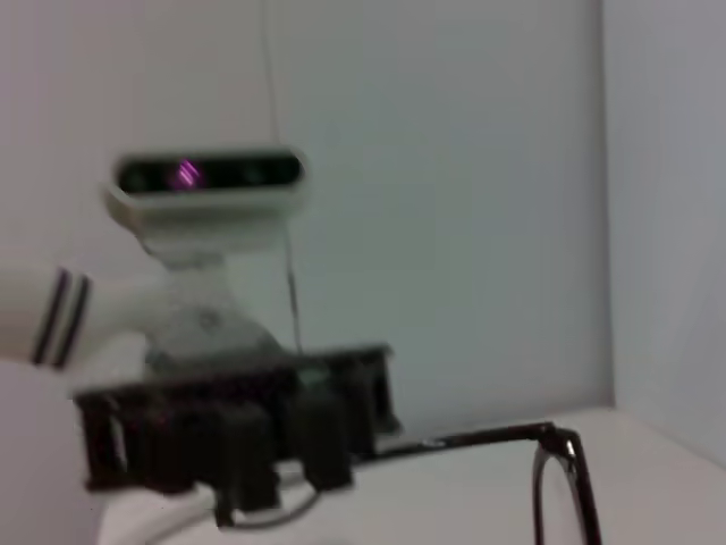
Which one is less deep in the scene, the point at column 136, row 527 or the point at column 653, row 284? Answer: the point at column 136, row 527
I'd like the distance from the camera to the point at column 158, row 74. A rough figure will do. Spell it out. Answer: sixty-six centimetres
how far away is the point at column 700, row 99 from the camera in this shot
A rough figure will do. Spell it out. Answer: sixty-one centimetres
Need the closer of the point at column 622, row 481 and the point at column 572, row 59 to the camera. Answer: the point at column 622, row 481
what is distance of the point at column 362, row 271 to the camera
A rough figure will do. Spell it out. Answer: seventy-four centimetres
I'm wondering how far the point at column 700, row 99 is from the point at column 362, row 271. A rough figure will do. Spell it out. Answer: thirty-six centimetres
